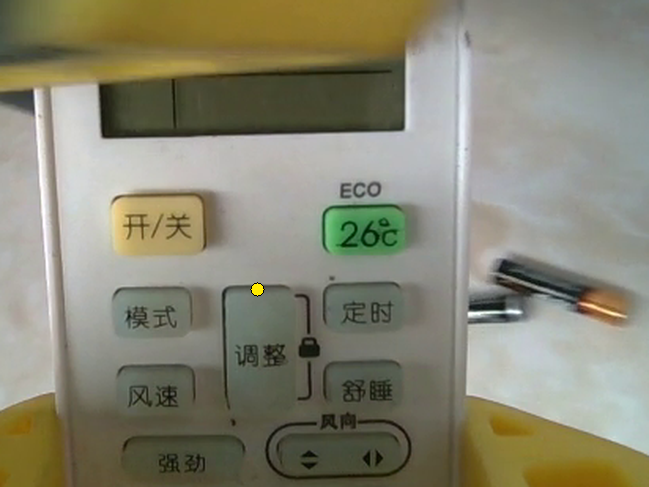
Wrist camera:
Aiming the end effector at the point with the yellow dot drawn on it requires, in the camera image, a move up.
